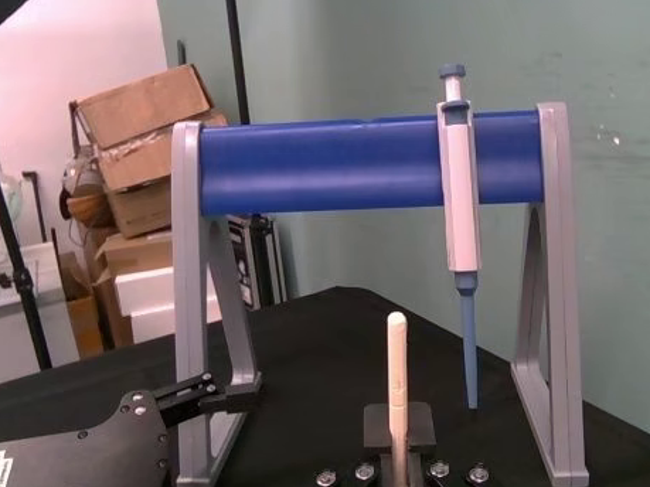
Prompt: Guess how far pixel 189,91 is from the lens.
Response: approximately 5.6 feet

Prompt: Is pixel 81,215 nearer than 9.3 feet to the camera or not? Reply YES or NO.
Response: YES

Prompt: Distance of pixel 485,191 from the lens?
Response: approximately 1.3 feet

